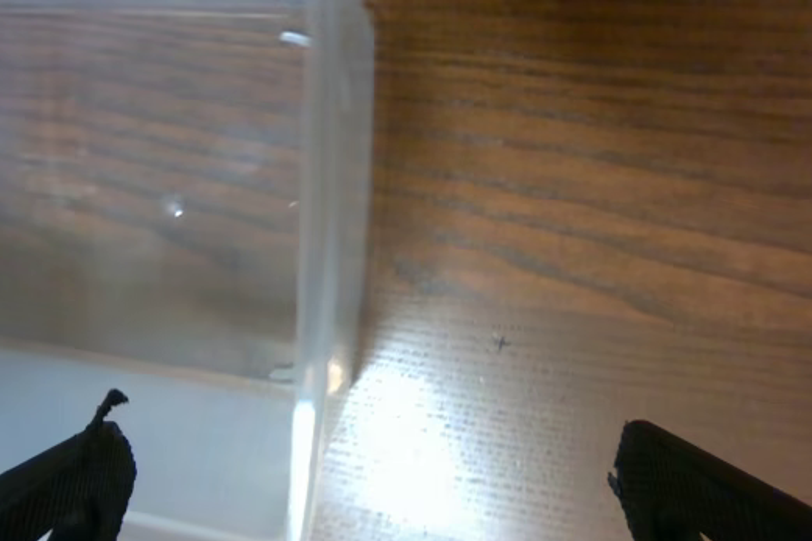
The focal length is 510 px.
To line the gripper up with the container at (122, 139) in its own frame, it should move 111 millimetres to the left and 34 millimetres up.
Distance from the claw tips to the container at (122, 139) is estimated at 196 millimetres.
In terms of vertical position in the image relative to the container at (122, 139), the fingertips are further down.
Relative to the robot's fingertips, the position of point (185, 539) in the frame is lower.
